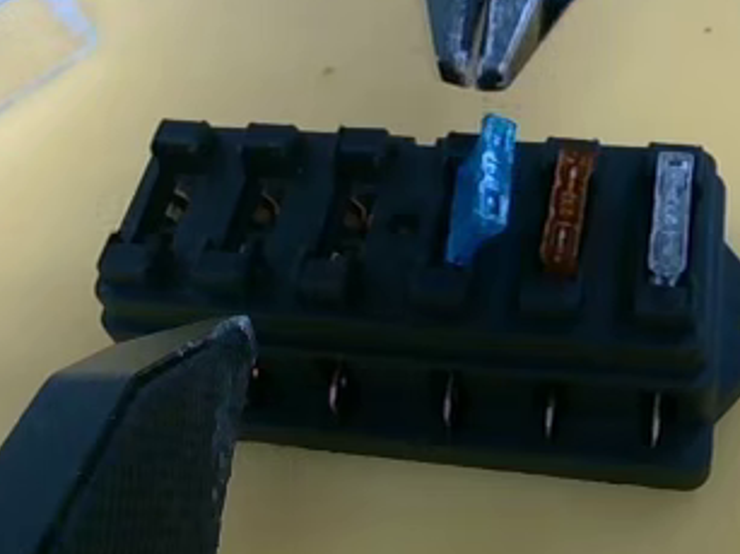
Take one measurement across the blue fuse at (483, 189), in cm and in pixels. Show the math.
Real span ≈ 2.0 cm
Edges: (473, 259), (494, 116)
Span in pixels = √((494 - 473)² + (259 - 116)²) = 145 px
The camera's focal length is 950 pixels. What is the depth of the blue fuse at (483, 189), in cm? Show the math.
Depth = focal length · real span / span in pixels = 950 · 2.0 / 145 = 13.1 cm
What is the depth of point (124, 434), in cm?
7.0
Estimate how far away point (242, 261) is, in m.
0.130
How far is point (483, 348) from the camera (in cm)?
12.5
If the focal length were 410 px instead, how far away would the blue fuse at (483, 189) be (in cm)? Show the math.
Depth = focal length · real span / span in pixels = 410 · 2.0 / 145 = 5.7 cm
